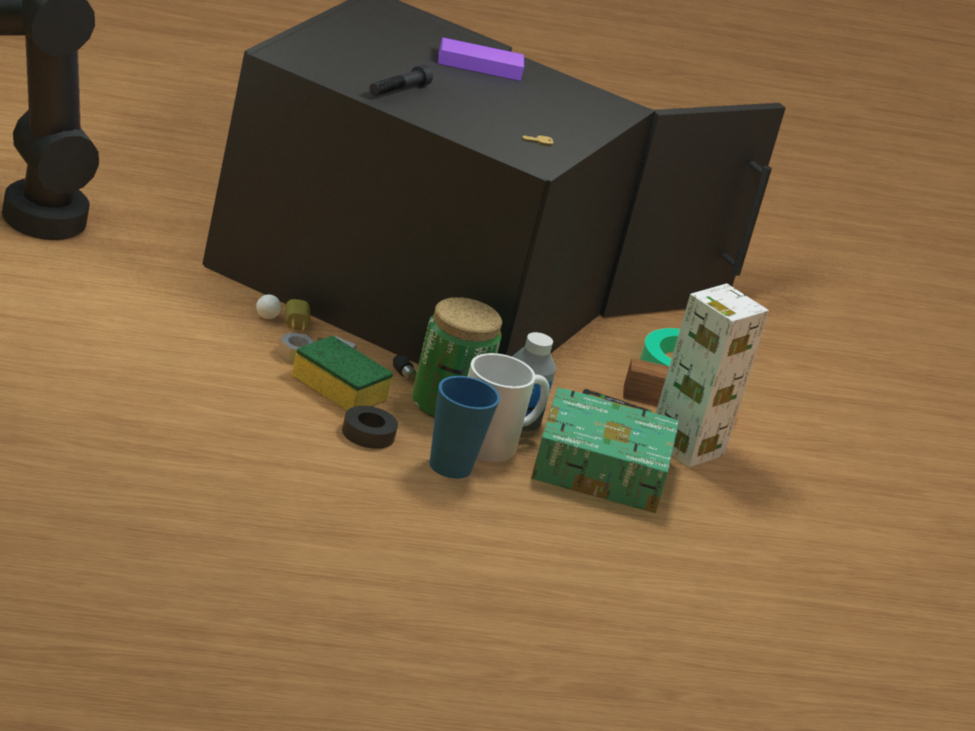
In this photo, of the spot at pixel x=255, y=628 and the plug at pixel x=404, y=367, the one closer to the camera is the spot at pixel x=255, y=628.
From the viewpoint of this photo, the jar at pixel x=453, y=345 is 3.30 meters away.
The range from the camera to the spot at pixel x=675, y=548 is 3.22 meters.
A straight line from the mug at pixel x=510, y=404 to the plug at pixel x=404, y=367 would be 0.20 meters long.
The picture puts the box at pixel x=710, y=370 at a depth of 3.33 meters.
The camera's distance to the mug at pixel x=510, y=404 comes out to 3.26 meters.
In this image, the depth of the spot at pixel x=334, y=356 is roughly 3.35 meters.
